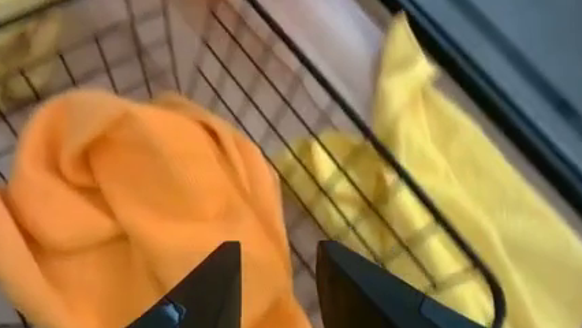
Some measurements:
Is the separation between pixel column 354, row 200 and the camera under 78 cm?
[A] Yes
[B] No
[A]
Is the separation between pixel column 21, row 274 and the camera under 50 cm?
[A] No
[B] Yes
[B]
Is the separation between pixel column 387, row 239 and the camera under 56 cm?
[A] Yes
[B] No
[A]
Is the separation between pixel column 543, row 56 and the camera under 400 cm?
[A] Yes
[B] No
[A]
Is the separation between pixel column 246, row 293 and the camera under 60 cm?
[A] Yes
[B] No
[A]
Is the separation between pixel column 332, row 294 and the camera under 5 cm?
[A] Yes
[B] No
[B]
